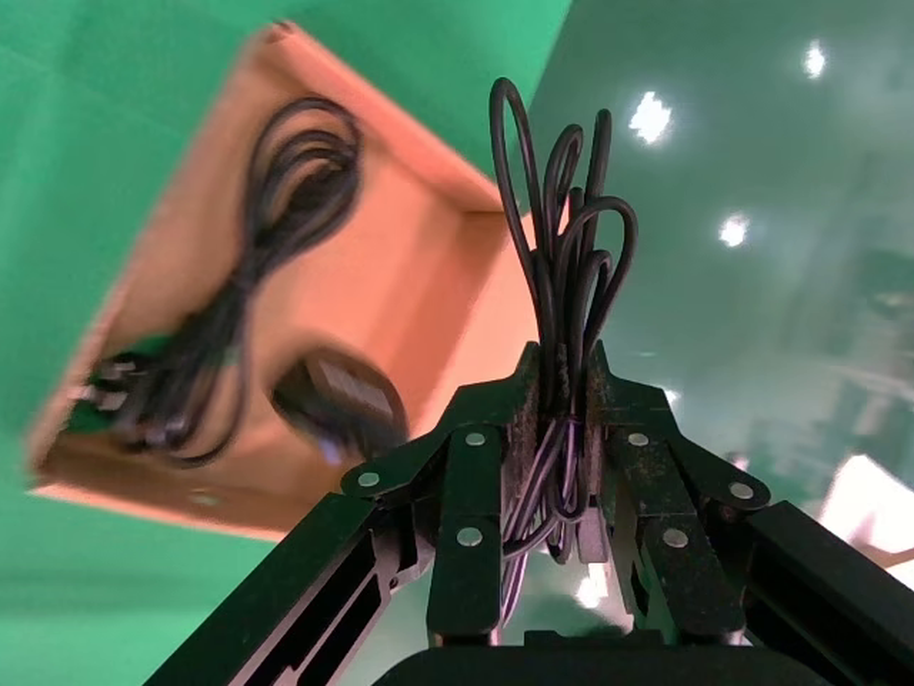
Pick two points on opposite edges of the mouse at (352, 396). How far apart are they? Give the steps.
Physical span ≈ 6.2 cm
Opposite edges: (317, 439), (376, 369)
Span in the image = sqrt((376 - 317)^2 + (439 - 369)^2) = 92 px
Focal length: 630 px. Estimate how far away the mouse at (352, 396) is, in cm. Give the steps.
Distance from the camera = focal length * physical span / span in the image = 630 * 6.2 / 92 = 42.5 cm
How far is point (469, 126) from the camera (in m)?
0.432
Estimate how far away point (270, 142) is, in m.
0.343
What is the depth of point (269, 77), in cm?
33.7
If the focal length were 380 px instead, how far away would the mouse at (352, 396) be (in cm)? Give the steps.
Distance from the camera = focal length * physical span / span in the image = 380 * 6.2 / 92 = 25.6 cm
